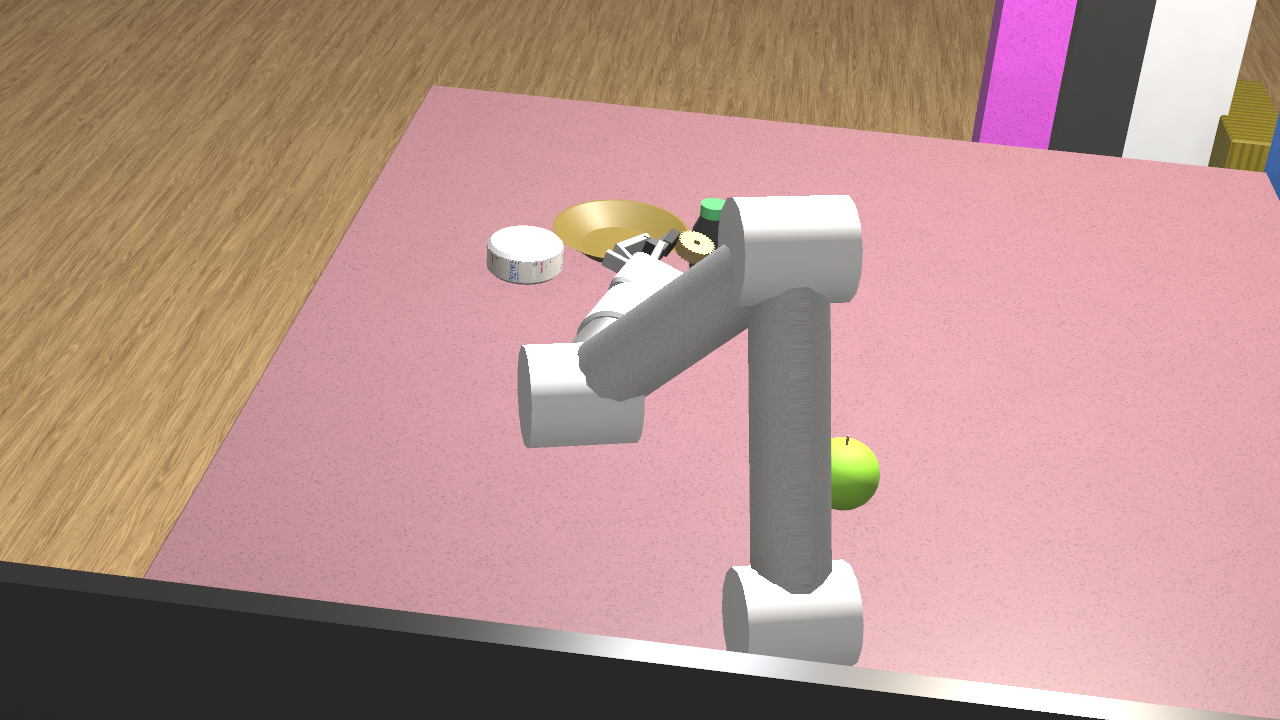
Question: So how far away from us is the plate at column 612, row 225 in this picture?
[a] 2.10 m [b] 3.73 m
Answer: a

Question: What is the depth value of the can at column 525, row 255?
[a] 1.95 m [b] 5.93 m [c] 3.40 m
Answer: a

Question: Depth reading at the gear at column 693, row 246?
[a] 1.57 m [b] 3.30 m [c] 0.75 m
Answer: a

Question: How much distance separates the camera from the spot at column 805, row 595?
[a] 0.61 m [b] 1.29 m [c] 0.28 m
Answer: b

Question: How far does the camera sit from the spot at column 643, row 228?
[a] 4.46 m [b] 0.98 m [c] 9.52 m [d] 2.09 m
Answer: d

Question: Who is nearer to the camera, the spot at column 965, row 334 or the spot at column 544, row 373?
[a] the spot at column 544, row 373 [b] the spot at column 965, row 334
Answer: a

